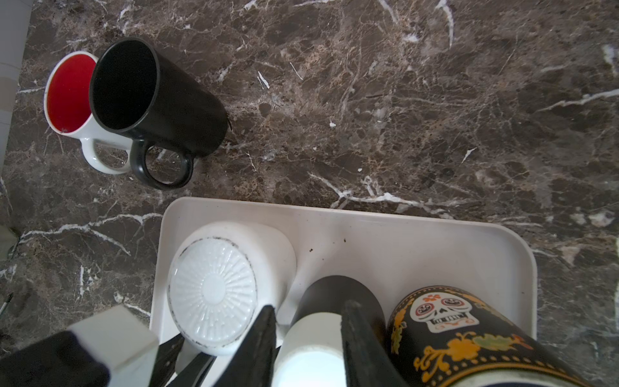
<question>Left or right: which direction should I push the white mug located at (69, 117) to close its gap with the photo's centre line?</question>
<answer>right</answer>
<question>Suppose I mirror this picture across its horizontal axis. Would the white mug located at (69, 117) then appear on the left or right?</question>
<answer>left</answer>
